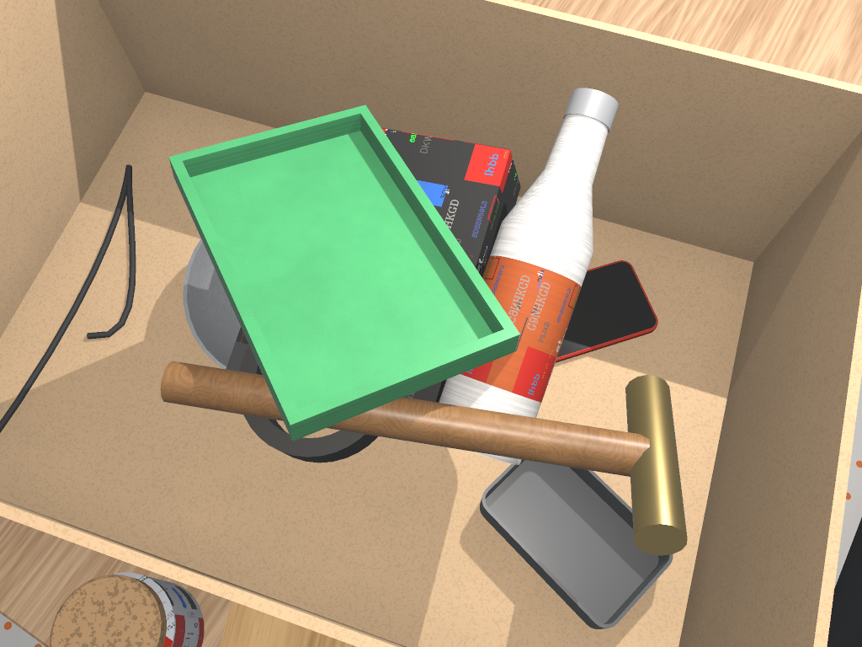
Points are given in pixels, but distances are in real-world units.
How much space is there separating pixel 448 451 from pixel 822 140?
34.9 cm

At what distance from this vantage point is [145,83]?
2.433 feet

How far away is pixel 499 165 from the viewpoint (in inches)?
20.52

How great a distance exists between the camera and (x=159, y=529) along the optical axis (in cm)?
59.4

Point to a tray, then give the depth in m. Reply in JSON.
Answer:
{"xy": [338, 268], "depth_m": 0.476}

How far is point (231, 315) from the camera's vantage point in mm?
647

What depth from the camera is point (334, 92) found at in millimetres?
656

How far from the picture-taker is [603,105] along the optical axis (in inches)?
18.76

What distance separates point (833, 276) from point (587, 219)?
0.156 meters

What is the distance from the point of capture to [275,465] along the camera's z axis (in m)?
0.613

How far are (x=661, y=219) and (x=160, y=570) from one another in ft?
1.594

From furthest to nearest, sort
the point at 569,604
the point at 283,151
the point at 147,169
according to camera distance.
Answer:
the point at 147,169 → the point at 569,604 → the point at 283,151

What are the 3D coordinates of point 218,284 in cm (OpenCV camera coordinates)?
(-17.6, -3.2, 64.6)

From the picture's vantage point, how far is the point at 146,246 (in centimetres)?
68.9

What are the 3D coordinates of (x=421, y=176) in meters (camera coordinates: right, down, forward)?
(-0.007, -0.100, 0.532)

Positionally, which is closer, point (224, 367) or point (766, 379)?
point (766, 379)

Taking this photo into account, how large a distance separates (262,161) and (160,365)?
0.717 ft

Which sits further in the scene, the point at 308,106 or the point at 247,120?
the point at 247,120
